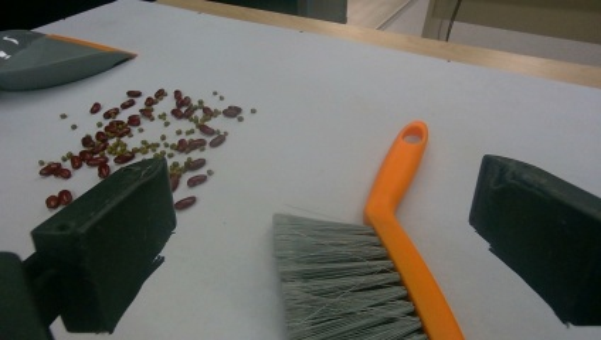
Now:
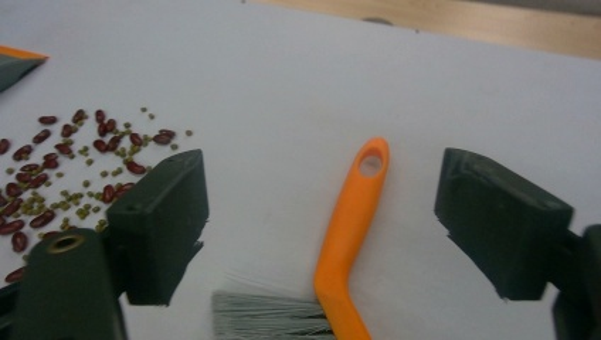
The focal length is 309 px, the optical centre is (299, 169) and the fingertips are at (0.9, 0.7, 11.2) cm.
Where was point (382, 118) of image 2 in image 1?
[419, 112]
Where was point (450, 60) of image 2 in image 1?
[477, 81]
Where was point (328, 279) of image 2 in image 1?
[378, 207]
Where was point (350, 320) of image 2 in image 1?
[399, 236]
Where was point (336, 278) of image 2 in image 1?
[385, 207]
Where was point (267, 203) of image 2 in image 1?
[319, 162]
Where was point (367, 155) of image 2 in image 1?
[410, 131]
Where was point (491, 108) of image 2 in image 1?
[514, 115]
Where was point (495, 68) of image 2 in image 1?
[517, 89]
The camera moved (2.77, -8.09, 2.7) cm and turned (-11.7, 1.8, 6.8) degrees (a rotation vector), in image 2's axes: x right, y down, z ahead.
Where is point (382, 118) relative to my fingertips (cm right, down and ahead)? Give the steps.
Match in image 1: (419, 112)
Lens distortion: small
With the camera's turn undone = (419, 112) rotated by (11.7, -1.8, -6.8) degrees = (404, 30)
Disparity in y = 30 - 118 = -88 px
Pixels from centre = 30 - 169 = -139 px
Depth = (focal length × move down - pixels from centre × move ahead) / disparity = (309 × (-8.09) - (-139) × 2.7) / (-88) = (-2499.81 - (-375.3)) / (-88) = -2124.51 / (-88) = 24.1 cm
Right of the camera = (x - centre x) × depth / focal length = (382 - 299) × 24.1 / 309 = 6.5 cm
Down from the camera = (y - centre y) × depth / focal length = (118 - 169) × 24.1 / 309 = -4.0 cm
Offset = (right, down, depth) - fingertips = (6.5, -4.0, 24.1) - (0.9, 0.7, 11.2) = (5.6, -4.7, 12.9) cm
If I closed now, would that point be between the fingertips? no
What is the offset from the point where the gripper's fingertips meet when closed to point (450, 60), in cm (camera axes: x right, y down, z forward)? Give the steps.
Match in image 1: (477, 81)
Lens distortion: small
With the camera's turn undone = (477, 81) rotated by (11.7, -1.8, -6.8) degrees = (464, -12)
Disparity in y = -12 - 60 = -72 px
Pixels from centre = -12 - 169 = -181 px
Depth = (focal length × move down - pixels from centre × move ahead) / disparity = (309 × (-8.09) - (-181) × 2.7) / (-72) = (-2499.81 - (-488.7)) / (-72) = -2011.11 / (-72) = 27.9 cm
Right of the camera ≈ 13.7 cm
Down from the camera ≈ -10.0 cm
Offset = (right, down, depth) - fingertips = (13.7, -10.0, 27.9) - (0.9, 0.7, 11.2) = (12.8, -10.7, 16.7) cm
If I closed now, would that point be between the fingertips? no
